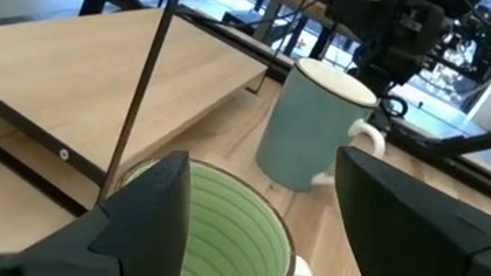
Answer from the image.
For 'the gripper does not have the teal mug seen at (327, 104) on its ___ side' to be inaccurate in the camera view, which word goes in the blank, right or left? Right.
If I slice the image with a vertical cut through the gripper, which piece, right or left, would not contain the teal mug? Left.
